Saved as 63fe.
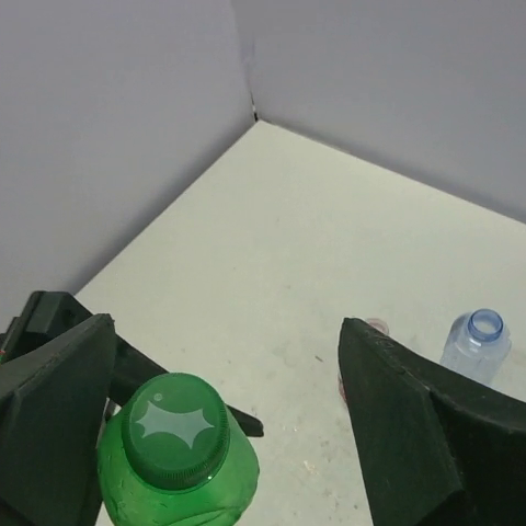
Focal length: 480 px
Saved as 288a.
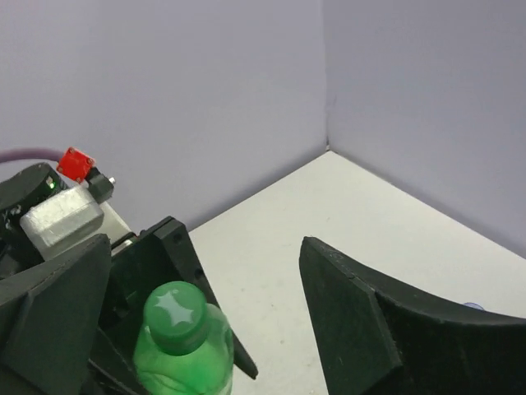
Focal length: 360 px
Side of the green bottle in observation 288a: left.
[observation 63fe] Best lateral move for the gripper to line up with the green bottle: left.
